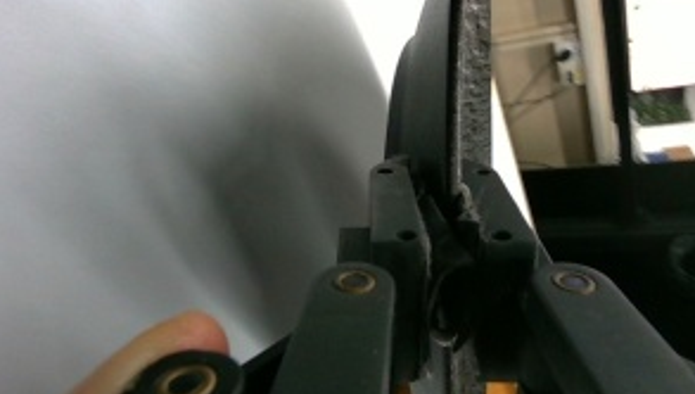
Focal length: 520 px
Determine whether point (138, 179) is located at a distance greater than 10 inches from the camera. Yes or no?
no
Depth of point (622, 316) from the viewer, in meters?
I'd estimate 0.064 meters.
